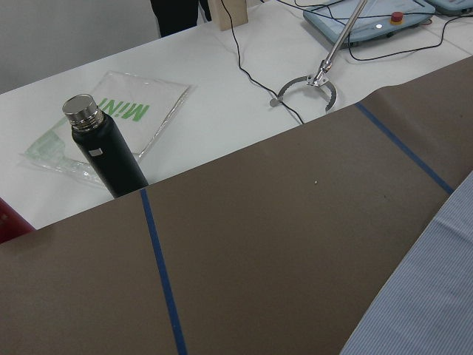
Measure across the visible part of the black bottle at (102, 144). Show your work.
Actual size ≈ 6.6 cm
Edge pixels: (85, 155), (121, 134)
Apparent size = √((121 − 85)² + (155 − 134)²) = 42 px
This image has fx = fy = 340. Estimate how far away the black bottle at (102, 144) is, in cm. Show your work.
Distance from the camera = focal length × actual size ÷ apparent size = 340 × 6.6 ÷ 42 = 53.4 cm
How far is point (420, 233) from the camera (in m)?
0.44
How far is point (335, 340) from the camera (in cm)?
37.8
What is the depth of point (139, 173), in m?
0.64
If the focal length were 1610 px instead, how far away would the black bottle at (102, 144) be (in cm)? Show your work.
Distance from the camera = focal length × actual size ÷ apparent size = 1610 × 6.6 ÷ 42 = 253.0 cm
